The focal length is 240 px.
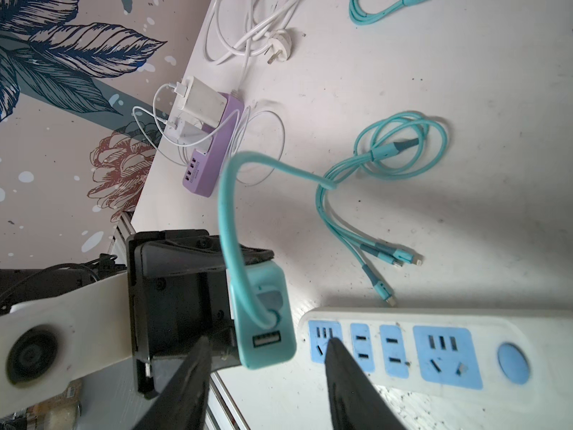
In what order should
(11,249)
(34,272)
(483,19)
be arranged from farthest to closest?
1. (11,249)
2. (483,19)
3. (34,272)

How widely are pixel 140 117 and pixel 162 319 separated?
1.894 ft

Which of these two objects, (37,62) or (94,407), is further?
(94,407)

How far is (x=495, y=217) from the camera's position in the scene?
7.68 inches

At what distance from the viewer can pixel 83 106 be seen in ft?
1.583

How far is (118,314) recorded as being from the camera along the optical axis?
0.148m

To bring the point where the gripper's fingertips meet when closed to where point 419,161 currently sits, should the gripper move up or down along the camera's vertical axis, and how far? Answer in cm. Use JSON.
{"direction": "up", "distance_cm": 9.5}

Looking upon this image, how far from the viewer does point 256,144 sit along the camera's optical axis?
35.8 cm

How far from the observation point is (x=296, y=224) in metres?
0.296

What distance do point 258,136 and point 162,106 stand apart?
388 mm

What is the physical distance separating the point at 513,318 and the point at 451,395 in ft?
0.204

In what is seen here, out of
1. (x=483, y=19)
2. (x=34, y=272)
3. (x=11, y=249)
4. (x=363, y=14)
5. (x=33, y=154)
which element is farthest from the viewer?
(x=11, y=249)

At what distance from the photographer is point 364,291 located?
240mm

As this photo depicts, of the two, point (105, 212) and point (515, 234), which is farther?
point (105, 212)

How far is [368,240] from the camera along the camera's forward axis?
244 millimetres

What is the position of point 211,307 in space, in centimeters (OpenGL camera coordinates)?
(-5.8, -6.7, -18.2)

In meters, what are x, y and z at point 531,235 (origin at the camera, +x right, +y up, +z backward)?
(0.171, -0.013, -0.183)

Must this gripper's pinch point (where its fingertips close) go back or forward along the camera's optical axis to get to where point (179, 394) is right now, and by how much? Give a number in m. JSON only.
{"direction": "back", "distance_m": 0.031}

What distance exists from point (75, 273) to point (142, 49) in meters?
0.534

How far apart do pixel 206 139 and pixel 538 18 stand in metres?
0.359

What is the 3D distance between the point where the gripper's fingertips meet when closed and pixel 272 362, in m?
0.017

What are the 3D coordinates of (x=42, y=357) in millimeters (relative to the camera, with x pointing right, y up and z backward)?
(-105, -57, -97)

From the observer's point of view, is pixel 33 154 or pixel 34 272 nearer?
pixel 34 272

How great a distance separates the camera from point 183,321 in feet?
0.543

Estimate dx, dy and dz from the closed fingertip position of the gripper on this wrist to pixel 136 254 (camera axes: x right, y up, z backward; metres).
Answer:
(-0.090, 0.025, -0.056)

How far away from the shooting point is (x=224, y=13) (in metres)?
0.473

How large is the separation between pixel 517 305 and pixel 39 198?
30.50 inches
